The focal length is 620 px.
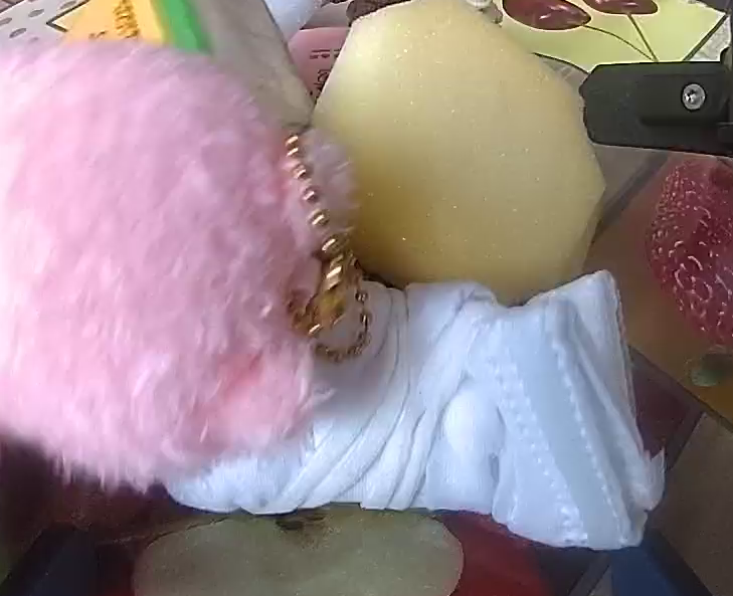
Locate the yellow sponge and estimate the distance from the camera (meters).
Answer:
(464,154), 0.113 meters

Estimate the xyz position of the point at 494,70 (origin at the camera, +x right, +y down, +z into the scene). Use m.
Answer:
(0.025, -0.046, 0.117)

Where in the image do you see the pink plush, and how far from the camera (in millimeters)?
[71, 254], 68 millimeters

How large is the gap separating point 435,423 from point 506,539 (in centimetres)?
3.4

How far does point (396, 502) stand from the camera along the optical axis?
100 mm

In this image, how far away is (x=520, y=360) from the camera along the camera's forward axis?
0.287 feet

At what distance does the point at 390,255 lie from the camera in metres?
0.114

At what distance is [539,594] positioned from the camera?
10.3cm

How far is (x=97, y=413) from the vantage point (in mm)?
71

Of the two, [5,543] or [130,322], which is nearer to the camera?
[130,322]

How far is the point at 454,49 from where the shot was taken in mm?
116

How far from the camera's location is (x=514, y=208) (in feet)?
0.382

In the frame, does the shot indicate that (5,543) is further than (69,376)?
Yes

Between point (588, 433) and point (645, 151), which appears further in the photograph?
point (645, 151)

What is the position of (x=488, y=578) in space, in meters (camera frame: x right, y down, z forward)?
(0.023, 0.051, 0.105)

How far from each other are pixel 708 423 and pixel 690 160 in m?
0.101

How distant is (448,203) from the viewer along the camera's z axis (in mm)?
113

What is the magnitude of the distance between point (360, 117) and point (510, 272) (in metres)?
0.041

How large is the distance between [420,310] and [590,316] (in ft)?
0.090
